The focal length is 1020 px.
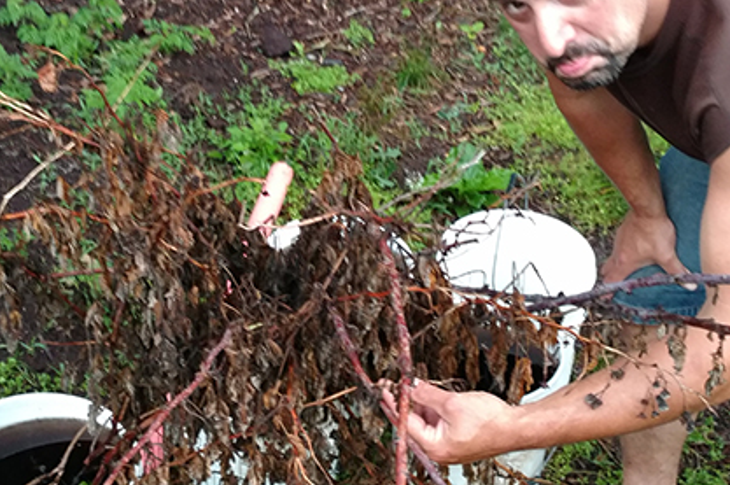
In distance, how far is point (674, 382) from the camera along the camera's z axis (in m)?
1.76

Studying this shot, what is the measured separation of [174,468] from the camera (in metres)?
1.88

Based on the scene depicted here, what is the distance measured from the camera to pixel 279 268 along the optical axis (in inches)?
77.8

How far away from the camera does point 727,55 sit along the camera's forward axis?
171 cm

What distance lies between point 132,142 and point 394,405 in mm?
621

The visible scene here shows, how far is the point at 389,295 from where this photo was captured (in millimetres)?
1787

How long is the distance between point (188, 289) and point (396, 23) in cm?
298

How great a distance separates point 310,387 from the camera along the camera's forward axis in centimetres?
188

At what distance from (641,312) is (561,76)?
518mm

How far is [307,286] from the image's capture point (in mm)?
1927

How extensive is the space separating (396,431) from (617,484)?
160 cm

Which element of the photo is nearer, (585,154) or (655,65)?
(655,65)

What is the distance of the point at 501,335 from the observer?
5.96 feet

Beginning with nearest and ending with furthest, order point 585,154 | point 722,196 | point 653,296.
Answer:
point 722,196
point 653,296
point 585,154

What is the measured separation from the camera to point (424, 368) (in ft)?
6.33

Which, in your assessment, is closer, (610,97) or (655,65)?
(655,65)

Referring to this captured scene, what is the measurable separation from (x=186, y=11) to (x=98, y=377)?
9.45 feet

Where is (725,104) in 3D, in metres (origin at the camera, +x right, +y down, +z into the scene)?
(0.60, -0.23, 1.69)

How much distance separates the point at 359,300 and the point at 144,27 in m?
2.80

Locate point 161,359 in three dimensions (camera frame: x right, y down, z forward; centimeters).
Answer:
(-37, 22, 188)

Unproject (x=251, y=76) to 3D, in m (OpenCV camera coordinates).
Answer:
(-0.46, -0.67, 4.17)

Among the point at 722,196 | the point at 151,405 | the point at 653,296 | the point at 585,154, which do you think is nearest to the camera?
the point at 722,196

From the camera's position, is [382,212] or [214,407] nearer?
[214,407]
